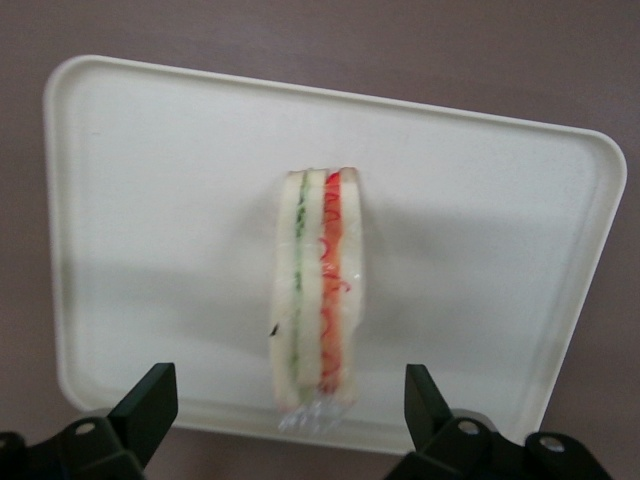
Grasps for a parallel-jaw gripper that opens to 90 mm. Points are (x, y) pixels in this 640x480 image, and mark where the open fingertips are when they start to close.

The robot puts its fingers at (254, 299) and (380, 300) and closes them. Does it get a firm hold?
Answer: Yes

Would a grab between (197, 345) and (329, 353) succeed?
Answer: No

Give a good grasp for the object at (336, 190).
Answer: [[256, 300], [378, 302]]

